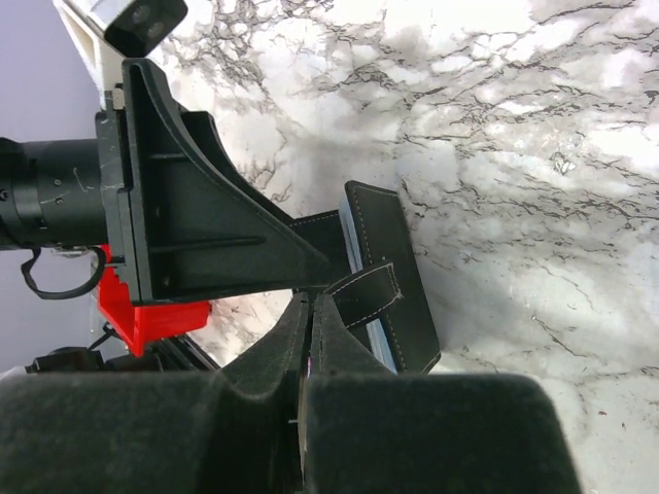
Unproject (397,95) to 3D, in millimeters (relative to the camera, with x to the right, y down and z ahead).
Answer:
(41, -99, 256)

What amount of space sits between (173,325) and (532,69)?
0.377 m

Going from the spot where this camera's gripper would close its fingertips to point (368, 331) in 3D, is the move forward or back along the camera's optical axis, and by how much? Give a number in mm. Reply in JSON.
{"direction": "forward", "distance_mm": 57}

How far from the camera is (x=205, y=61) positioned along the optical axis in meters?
0.404

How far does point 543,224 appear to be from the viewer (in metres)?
0.205

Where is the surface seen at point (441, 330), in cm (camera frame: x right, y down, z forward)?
(6.7, 5.0, 25.0)

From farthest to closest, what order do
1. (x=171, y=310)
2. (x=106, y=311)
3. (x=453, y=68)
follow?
(x=106, y=311) > (x=171, y=310) > (x=453, y=68)

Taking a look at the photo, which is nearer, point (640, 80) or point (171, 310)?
point (640, 80)

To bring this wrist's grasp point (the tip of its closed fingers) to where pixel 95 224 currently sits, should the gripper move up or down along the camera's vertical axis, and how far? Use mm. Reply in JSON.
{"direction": "up", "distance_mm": 32}

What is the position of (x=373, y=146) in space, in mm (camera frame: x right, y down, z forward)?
(27, -70, 273)

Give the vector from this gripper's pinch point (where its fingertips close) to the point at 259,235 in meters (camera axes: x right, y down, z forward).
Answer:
(-0.027, -0.026, 0.034)

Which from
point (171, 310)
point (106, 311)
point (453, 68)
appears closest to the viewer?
point (453, 68)

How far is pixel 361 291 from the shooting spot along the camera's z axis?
0.570ft

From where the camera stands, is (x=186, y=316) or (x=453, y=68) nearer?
(x=453, y=68)

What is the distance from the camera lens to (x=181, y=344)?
500mm

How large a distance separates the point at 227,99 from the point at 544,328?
13.05 inches

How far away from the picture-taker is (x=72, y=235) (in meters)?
0.199

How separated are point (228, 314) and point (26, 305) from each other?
460 millimetres

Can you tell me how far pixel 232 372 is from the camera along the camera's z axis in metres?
0.078

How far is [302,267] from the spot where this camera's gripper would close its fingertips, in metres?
0.041

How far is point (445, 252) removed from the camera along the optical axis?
24.4cm

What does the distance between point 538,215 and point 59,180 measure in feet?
0.773

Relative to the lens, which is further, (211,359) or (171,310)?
(211,359)

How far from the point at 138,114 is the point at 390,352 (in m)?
0.154

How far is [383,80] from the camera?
262mm

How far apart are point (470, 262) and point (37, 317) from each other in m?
0.733

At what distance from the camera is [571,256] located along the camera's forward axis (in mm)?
197
